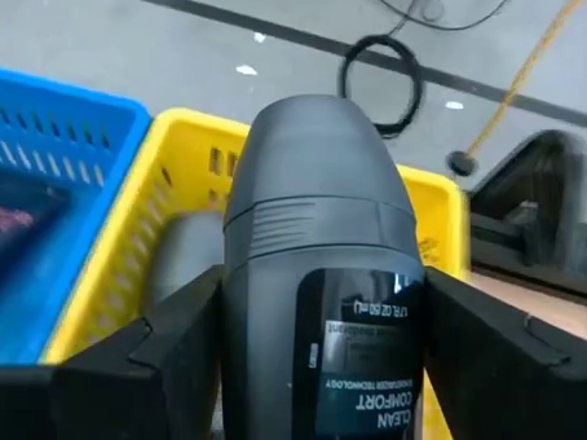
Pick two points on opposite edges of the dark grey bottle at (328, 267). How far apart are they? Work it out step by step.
True size ≈ 4.2 cm
Endpoints: (224, 267), (423, 267)
Size in the image = 423 − 224 = 199 px
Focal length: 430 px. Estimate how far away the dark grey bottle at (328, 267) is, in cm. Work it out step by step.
Distance = focal length × true size ÷ size in the image = 430 × 4.2 ÷ 199 = 9.1 cm
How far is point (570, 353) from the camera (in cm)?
6.3
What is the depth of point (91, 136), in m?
0.163
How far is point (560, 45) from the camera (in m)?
1.747
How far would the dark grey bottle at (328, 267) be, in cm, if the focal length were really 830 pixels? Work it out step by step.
Distance = focal length × true size ÷ size in the image = 830 × 4.2 ÷ 199 = 17.5 cm
